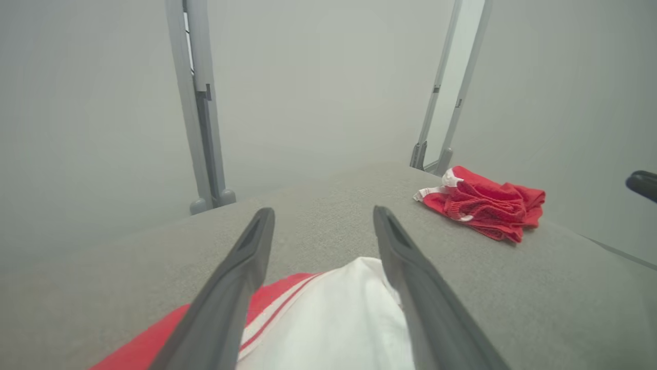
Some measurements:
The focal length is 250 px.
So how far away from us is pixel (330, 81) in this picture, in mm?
739 mm or so.

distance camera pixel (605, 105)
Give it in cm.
About 71.2 cm.

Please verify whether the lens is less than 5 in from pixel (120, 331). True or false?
False

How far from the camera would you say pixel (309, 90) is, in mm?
Its depth is about 705 mm.

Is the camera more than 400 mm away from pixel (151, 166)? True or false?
True

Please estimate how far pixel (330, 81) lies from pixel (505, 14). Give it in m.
approx 0.690 m

